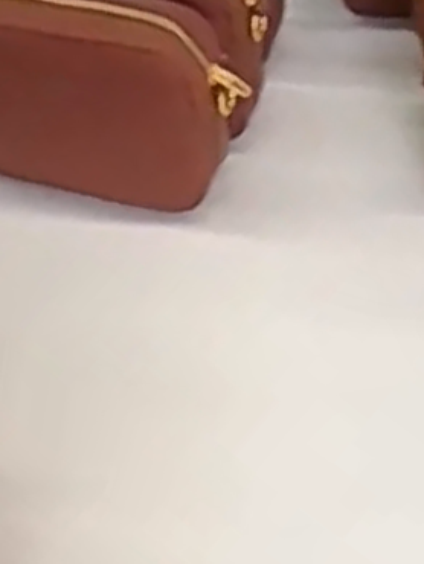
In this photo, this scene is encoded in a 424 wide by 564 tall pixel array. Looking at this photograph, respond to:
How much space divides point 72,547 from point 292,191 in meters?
0.279

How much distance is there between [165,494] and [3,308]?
0.171 m

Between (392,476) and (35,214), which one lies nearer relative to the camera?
(392,476)

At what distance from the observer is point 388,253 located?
67.7cm

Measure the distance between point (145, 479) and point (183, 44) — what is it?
0.252 metres

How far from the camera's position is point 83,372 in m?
0.661

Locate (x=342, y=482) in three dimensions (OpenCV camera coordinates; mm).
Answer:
(74, 114, 592)

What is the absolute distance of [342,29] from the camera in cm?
81.9

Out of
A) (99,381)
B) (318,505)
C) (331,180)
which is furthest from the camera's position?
(331,180)

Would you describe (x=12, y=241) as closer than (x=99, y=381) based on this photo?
No

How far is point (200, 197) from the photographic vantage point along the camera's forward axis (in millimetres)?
701

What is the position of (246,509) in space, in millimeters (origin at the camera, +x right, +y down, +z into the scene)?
(19, 129, 593)

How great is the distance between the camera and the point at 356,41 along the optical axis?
0.808 meters

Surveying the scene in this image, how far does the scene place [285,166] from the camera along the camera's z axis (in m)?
0.731

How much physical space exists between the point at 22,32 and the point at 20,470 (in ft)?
0.841

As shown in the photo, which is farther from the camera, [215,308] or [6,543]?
[215,308]

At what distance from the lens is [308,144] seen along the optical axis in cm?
74.3

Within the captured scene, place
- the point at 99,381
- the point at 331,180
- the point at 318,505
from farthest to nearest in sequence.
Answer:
the point at 331,180
the point at 99,381
the point at 318,505

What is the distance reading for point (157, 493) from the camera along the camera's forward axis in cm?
60.7

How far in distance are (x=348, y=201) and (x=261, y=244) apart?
0.065 metres

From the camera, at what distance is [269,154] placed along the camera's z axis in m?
0.737

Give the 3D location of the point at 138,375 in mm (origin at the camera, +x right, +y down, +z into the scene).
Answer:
(-45, 58, 655)

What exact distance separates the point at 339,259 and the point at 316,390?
0.096 meters
